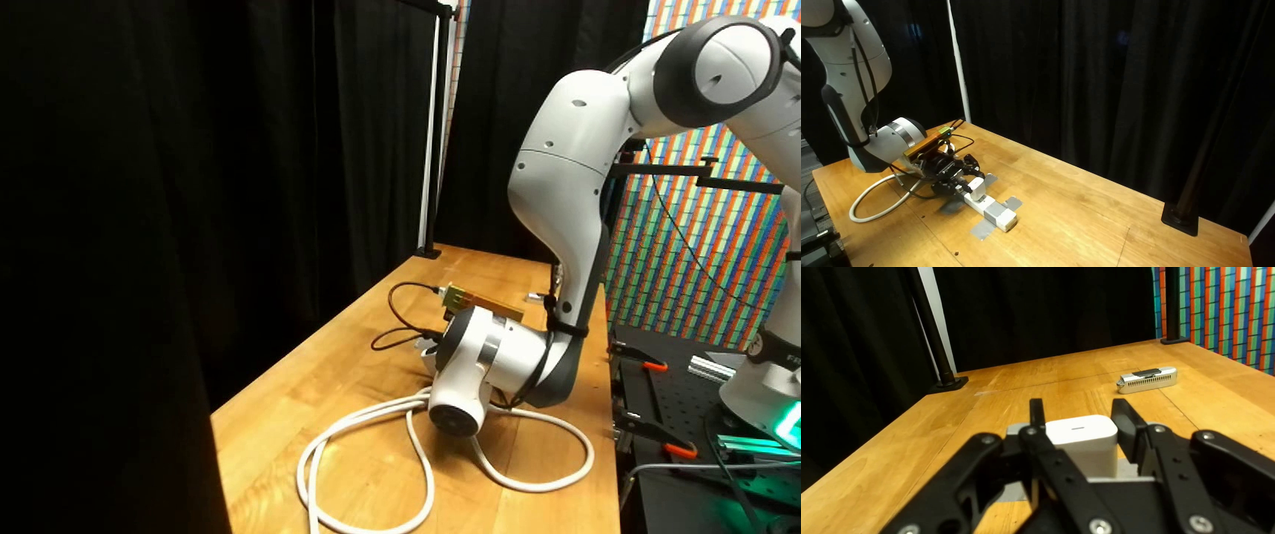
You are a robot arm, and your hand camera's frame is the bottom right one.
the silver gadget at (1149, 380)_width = 3 centimetres
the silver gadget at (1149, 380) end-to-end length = 9 centimetres
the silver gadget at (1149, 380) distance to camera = 41 centimetres
